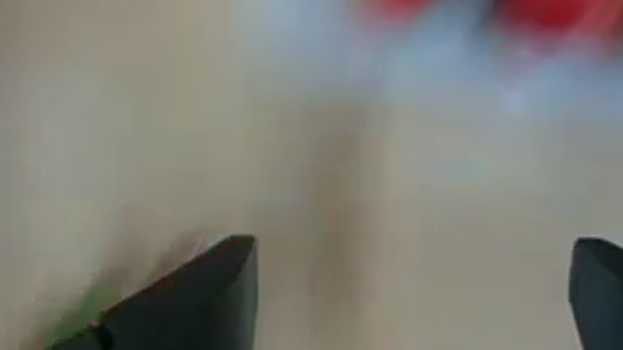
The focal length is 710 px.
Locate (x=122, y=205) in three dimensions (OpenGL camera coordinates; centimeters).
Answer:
(-6.2, -1.0, -23.8)

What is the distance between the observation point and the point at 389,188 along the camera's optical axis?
0.23m

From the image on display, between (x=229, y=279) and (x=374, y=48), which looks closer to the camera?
(x=229, y=279)

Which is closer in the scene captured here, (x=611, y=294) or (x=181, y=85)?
(x=611, y=294)

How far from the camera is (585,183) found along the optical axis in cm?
22.7

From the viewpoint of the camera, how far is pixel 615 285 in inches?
3.47

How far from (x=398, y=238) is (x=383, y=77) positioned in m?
0.05

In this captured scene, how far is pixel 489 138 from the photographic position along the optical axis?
230mm

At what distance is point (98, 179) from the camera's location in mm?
239

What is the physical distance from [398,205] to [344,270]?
0.03 metres

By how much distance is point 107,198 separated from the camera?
0.24 m

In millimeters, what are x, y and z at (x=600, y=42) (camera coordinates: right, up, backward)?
(95, 44, -224)

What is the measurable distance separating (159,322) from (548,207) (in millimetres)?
178

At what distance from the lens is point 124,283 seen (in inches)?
9.33

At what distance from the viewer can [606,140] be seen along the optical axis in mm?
227

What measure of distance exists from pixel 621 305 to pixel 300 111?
158 millimetres

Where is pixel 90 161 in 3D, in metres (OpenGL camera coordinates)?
(-0.073, 0.005, -0.239)

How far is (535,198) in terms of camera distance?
22.8cm

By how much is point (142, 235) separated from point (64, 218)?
2.7cm

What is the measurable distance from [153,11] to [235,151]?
5.5 centimetres

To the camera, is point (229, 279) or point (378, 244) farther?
point (378, 244)
